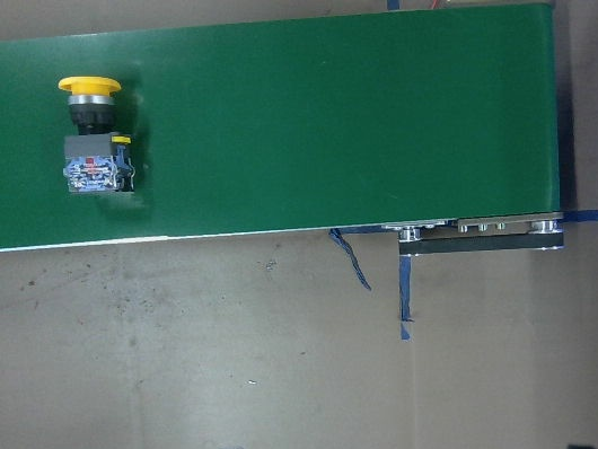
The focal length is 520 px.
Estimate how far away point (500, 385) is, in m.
0.475
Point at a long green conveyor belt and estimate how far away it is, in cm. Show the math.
Position in the image: (399, 115)
Edge pixels: (268, 23), (282, 229)
Apparent size = √((282 - 268)² + (229 - 23)²) = 206 px
Actual size ≈ 14.7 cm
Distance from the camera = focal length · actual size / apparent size = 520 · 14.7 / 206 = 37.1 cm
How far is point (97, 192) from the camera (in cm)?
37.0
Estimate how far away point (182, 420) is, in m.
0.475
